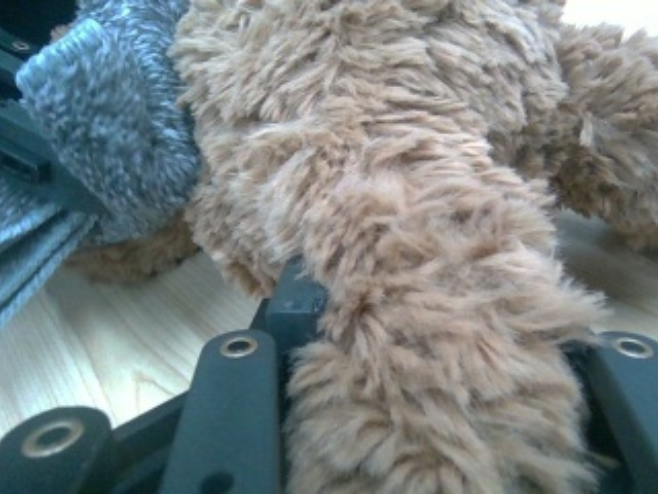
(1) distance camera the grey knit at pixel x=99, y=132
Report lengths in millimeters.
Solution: 142 millimeters
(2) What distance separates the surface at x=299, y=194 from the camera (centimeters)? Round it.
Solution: 9 centimeters
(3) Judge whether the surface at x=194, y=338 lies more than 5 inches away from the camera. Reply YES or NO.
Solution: YES
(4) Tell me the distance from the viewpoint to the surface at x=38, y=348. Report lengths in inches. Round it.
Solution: 8 inches
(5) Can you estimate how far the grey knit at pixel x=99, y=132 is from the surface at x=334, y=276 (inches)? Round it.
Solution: 4 inches
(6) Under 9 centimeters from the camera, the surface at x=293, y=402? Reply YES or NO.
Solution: YES
